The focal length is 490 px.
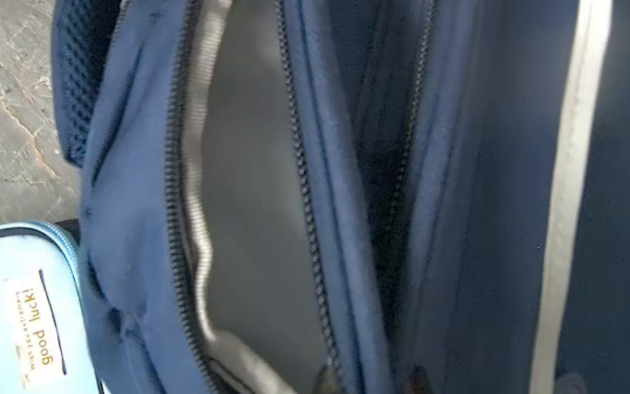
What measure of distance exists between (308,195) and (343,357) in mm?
28

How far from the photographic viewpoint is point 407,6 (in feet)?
0.386

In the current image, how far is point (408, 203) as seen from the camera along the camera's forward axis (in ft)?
0.354

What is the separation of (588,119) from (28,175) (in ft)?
1.035

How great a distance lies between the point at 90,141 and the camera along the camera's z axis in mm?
153

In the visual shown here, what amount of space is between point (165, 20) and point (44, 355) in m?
0.196

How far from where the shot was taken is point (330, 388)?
0.297 feet

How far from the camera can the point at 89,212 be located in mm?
152

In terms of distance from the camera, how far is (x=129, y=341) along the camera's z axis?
0.150 metres

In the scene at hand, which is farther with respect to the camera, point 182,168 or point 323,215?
point 182,168

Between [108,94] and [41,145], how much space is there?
202 mm

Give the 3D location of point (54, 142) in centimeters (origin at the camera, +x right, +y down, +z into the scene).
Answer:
(-15.8, -3.5, 32.3)

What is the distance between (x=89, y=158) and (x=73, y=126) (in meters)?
0.034

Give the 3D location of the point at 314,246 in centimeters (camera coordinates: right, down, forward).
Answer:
(0.0, 0.8, 9.6)

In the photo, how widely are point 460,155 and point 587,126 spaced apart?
6.1 cm

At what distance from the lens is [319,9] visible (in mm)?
99

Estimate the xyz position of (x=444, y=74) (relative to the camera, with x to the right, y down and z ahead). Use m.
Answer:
(0.031, -0.027, 0.110)

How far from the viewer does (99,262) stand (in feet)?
0.486

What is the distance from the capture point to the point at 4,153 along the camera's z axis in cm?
32.8
